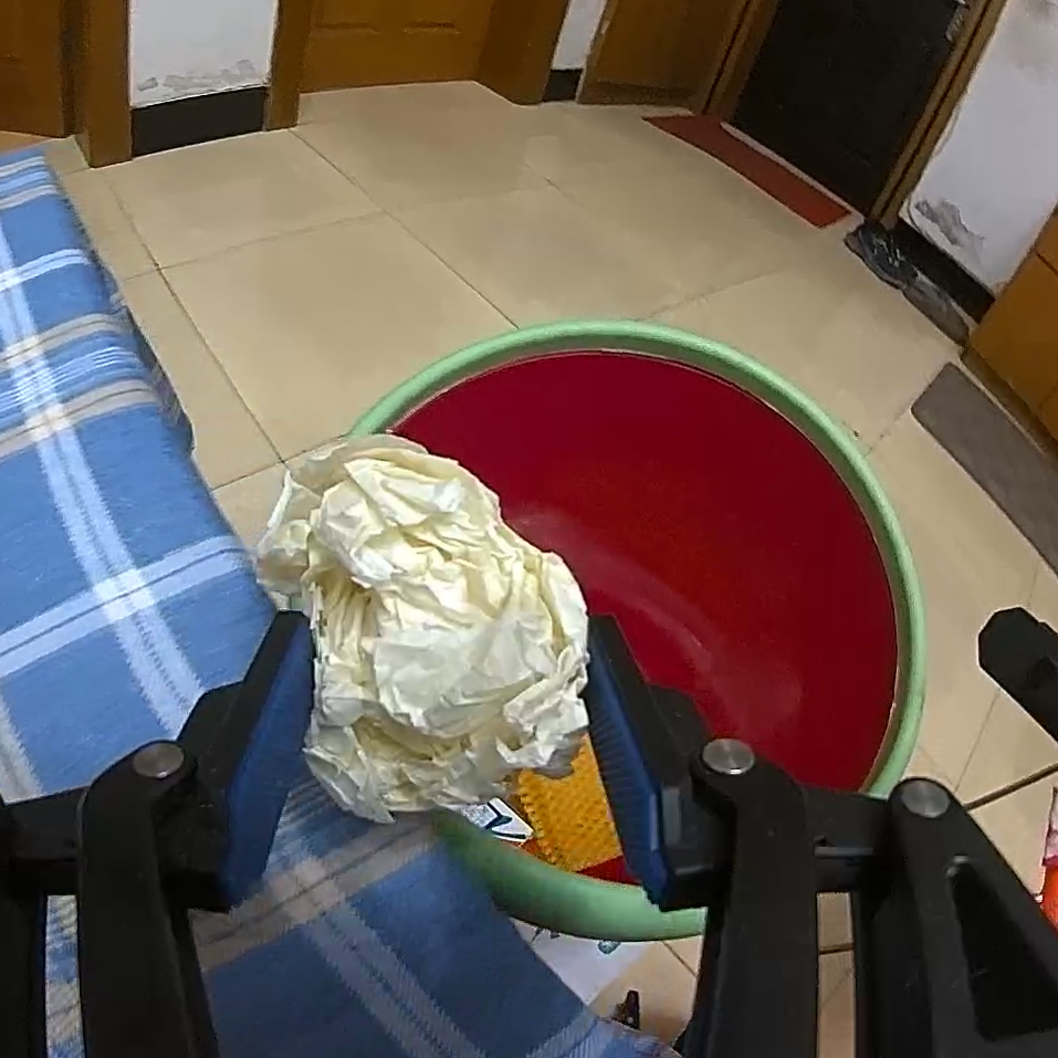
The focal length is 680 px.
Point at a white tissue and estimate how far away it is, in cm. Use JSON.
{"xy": [450, 634], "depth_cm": 9.6}
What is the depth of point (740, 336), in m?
1.355
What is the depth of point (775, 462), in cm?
29.2
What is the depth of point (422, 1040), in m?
0.104
